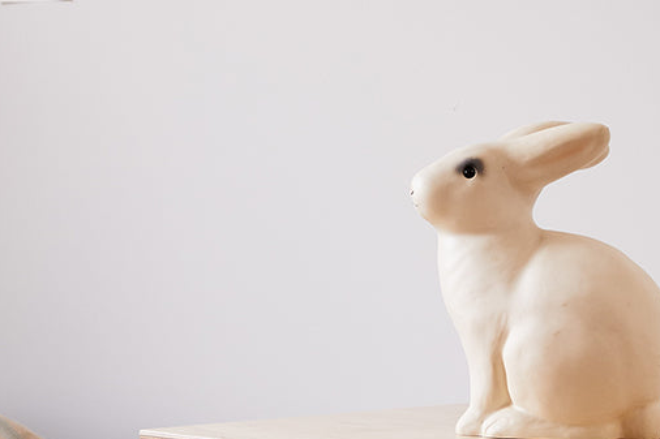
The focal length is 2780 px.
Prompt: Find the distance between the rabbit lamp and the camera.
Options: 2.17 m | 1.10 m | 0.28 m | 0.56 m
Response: 2.17 m

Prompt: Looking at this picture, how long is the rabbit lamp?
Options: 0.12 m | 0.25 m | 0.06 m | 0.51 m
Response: 0.25 m

